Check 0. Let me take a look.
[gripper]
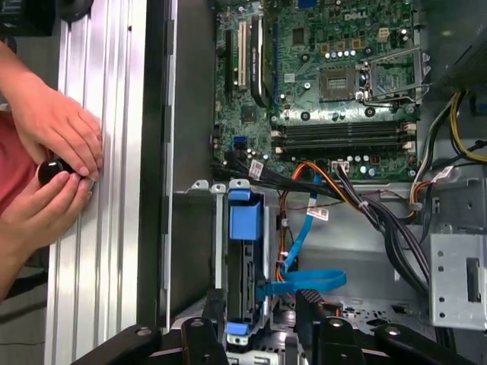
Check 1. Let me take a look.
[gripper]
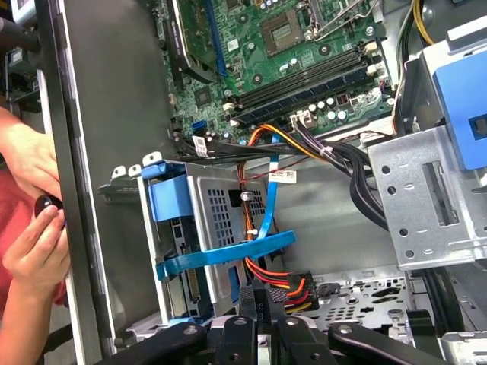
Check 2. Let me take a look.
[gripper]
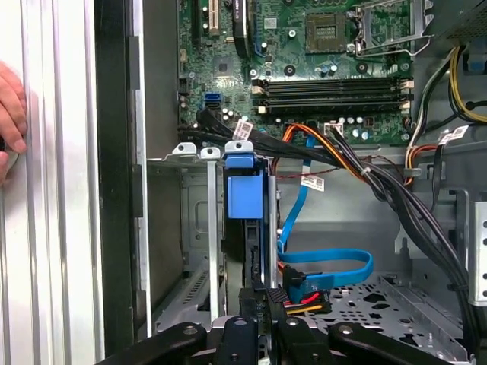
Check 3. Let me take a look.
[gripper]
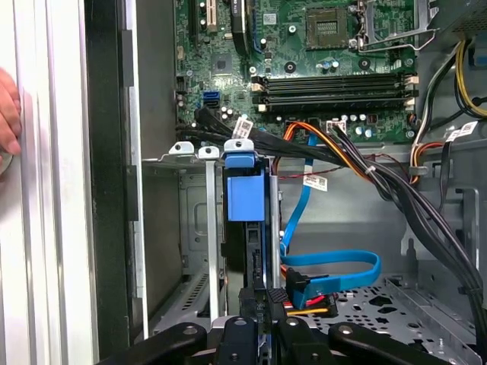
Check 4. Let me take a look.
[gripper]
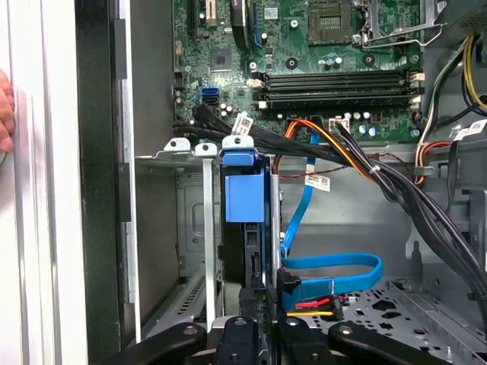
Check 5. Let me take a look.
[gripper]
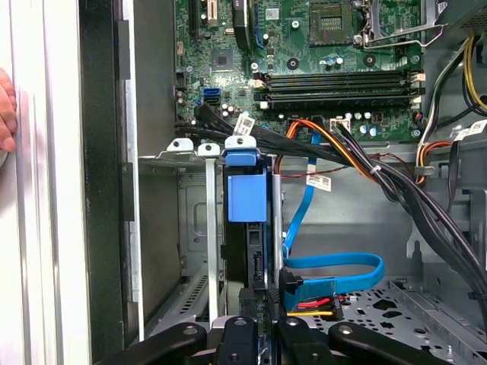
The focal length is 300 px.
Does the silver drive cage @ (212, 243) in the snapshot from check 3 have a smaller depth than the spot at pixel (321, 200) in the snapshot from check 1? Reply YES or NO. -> YES
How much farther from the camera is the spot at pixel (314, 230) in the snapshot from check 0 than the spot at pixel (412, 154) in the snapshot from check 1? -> 24.7 centimeters
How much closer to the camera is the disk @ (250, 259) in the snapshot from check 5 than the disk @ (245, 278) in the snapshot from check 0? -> 7.0 centimeters
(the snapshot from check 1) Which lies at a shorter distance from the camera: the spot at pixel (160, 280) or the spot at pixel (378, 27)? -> the spot at pixel (160, 280)
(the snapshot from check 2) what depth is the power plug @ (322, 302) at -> about 19.0 centimeters
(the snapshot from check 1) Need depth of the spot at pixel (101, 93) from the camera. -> about 27.1 centimeters
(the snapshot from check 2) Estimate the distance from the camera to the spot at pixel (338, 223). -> about 34.3 centimeters
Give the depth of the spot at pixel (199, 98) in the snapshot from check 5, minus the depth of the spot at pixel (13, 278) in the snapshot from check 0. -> -18.8 centimeters
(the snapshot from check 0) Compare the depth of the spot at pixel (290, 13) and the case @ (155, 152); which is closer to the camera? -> the case @ (155, 152)
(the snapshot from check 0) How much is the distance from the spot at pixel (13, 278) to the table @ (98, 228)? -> about 17.8 centimeters
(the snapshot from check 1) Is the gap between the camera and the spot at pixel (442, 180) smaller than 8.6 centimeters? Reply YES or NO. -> NO
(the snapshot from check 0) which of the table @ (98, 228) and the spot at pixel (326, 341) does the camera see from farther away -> the table @ (98, 228)
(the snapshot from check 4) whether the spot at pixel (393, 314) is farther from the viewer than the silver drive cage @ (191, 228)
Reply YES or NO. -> NO
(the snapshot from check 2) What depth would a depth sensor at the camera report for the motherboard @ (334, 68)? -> about 31.2 centimeters
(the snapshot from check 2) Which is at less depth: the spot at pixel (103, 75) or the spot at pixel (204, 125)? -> the spot at pixel (103, 75)
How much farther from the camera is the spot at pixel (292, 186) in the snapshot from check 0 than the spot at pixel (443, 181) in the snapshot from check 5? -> 6.3 centimeters
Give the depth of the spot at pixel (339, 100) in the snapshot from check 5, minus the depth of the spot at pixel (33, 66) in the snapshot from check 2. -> -8.3 centimeters
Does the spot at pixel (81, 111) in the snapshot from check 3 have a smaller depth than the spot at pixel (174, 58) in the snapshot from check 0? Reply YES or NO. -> NO
